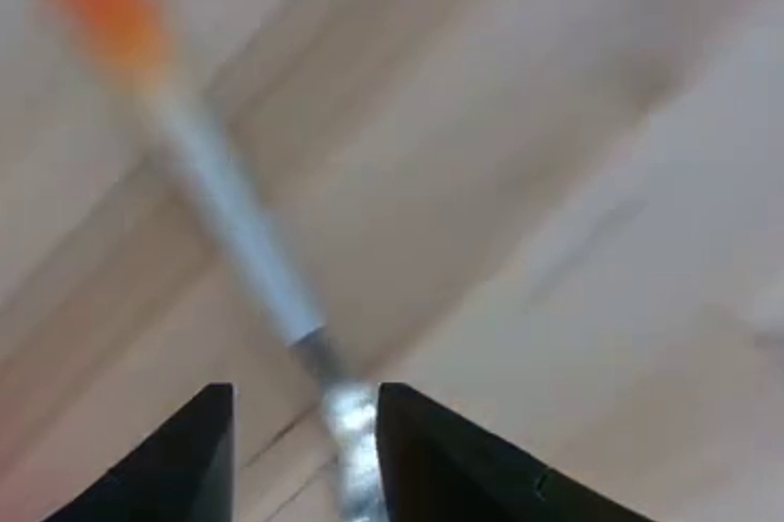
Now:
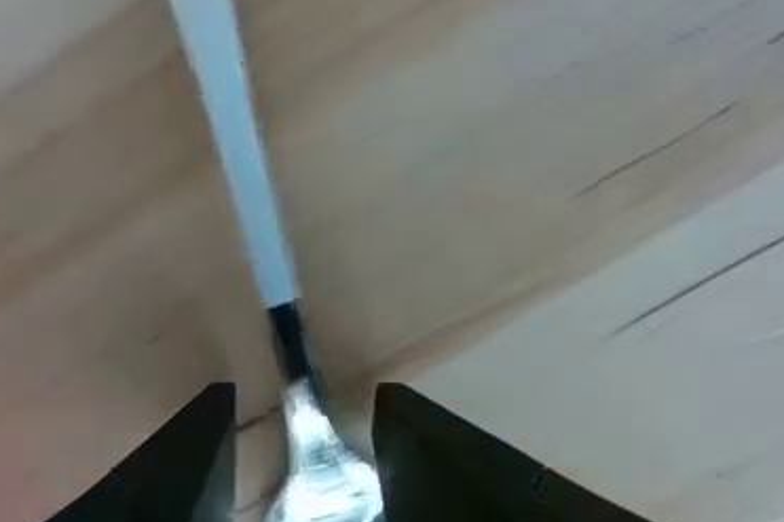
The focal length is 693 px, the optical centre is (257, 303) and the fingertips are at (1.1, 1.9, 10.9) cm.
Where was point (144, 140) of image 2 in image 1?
[179, 239]
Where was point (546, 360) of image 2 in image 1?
[493, 327]
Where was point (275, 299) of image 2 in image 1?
[298, 333]
